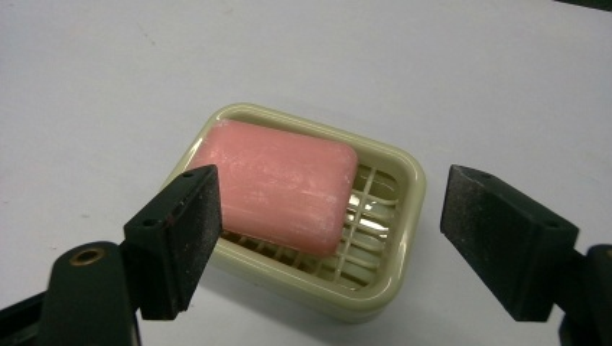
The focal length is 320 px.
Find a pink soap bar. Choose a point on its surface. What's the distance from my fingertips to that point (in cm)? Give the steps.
Where the fingertips would meet: at (330, 191), depth ≈ 11.2 cm
Pink soap bar: at (279, 185), depth ≈ 13.9 cm
Forward = object depth - fingertip depth = 13.9 - 11.2 = 2.7 cm
Right of the fingertips ≈ -2.0 cm
Down from the fingertips ≈ -0.1 cm
Straight-line distance = √(forward² + right² + down²) = √(2.7² + (-2.0)² + (-0.1)²) = 3.4 cm
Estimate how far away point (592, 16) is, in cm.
25.9
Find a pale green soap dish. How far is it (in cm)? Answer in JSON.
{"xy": [393, 238], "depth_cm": 14.2}
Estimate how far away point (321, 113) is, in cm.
21.7
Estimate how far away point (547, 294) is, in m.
0.068
